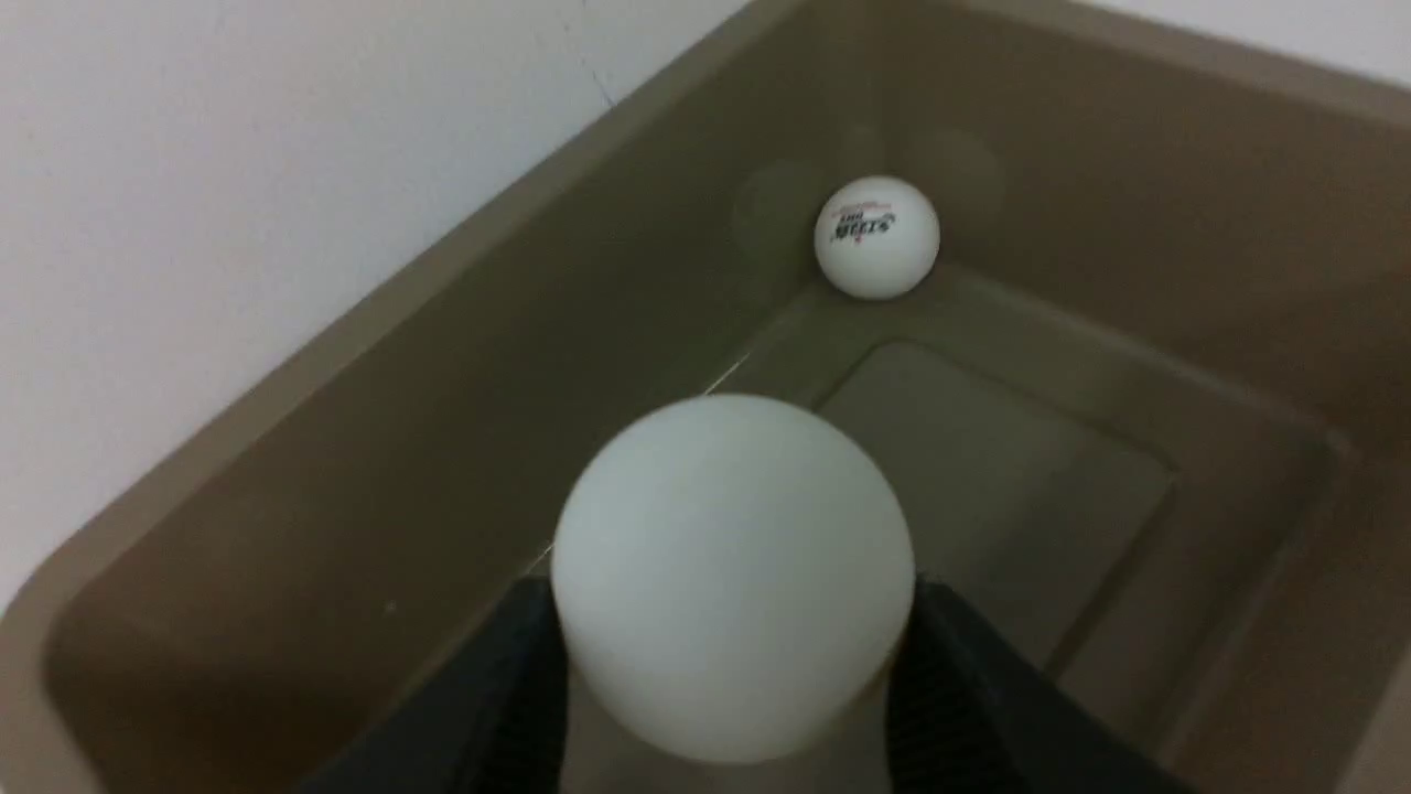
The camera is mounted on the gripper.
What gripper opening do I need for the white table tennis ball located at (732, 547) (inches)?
1.5 in.
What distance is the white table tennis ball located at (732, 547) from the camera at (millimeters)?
102 mm.
